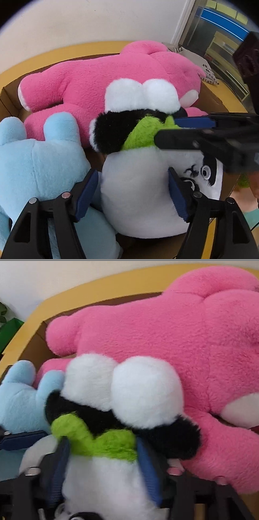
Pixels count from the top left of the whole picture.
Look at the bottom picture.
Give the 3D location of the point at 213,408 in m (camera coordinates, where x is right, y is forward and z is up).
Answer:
(0.073, 0.129, -0.014)

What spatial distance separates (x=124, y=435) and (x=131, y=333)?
9.4 centimetres

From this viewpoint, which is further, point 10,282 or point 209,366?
point 10,282

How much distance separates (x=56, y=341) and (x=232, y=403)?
235mm

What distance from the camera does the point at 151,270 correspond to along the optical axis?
1.526 feet

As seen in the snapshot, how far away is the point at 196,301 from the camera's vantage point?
12.2 cm

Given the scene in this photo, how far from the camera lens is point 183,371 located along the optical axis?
12.7 centimetres

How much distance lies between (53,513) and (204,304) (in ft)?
0.623

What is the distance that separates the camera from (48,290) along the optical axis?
660 millimetres

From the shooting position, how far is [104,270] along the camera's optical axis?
0.538 meters

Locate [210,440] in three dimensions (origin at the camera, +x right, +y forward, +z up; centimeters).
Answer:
(6.7, 11.9, -3.9)

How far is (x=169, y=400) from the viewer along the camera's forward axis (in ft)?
0.310

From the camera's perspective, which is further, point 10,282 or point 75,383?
point 10,282

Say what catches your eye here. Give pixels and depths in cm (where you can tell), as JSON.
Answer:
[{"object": "green scarf", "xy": [94, 440]}, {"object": "pink plush", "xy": [186, 352], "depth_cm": 12.3}]

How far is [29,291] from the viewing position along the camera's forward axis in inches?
26.15

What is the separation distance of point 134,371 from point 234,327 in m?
0.084

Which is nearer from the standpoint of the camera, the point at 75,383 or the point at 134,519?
the point at 134,519

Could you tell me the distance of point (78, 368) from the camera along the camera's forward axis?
0.354ft
